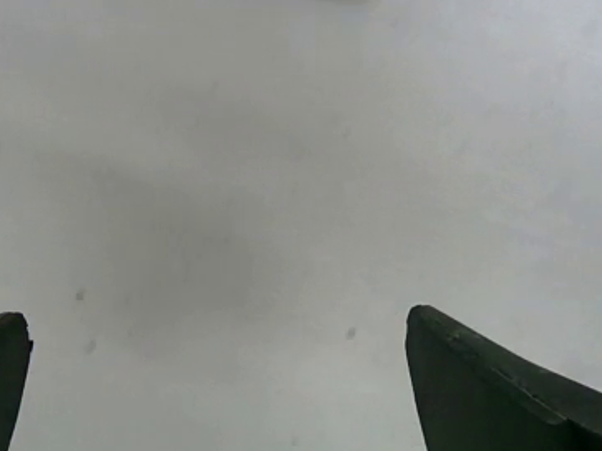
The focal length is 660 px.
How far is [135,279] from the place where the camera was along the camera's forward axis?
0.300 m

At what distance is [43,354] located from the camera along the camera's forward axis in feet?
1.043

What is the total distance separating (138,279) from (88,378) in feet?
0.206

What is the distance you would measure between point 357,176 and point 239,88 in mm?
60

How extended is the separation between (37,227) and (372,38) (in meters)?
0.173

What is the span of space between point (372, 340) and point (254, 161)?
9.4 centimetres

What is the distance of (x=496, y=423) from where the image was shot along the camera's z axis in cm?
10.0

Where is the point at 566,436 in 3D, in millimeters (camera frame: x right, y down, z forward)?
(31, 25, 80)

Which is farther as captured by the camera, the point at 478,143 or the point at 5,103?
the point at 5,103

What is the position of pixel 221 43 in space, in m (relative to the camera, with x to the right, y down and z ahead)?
(-0.033, -0.074, 0.266)

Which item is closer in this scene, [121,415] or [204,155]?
[204,155]

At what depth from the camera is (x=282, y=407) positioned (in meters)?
0.307

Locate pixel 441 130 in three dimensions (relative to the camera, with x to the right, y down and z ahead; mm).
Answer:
(55, -37, 263)

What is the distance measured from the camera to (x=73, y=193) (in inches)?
11.51

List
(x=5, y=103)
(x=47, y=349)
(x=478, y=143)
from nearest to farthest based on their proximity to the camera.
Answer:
(x=478, y=143)
(x=5, y=103)
(x=47, y=349)

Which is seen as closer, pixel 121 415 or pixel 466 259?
pixel 466 259

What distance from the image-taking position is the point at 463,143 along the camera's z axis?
26.4 centimetres

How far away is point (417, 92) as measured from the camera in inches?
10.27

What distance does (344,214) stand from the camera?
27.8cm

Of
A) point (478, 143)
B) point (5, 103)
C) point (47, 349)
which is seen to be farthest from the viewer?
point (47, 349)

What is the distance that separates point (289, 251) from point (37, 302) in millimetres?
129

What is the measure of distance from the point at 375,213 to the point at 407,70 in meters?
0.058

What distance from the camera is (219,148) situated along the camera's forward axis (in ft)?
0.911
